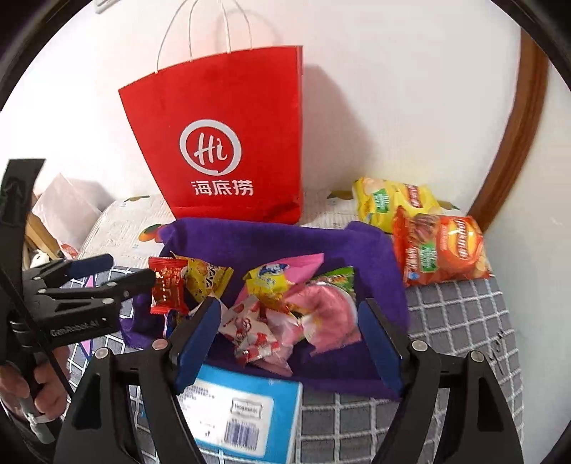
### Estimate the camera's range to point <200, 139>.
9.1 in.

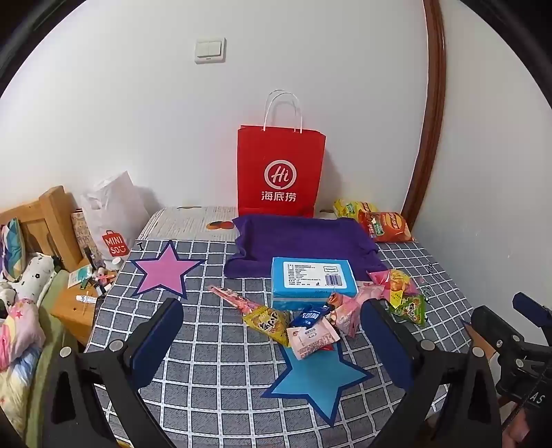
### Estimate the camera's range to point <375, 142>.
24.6 in.

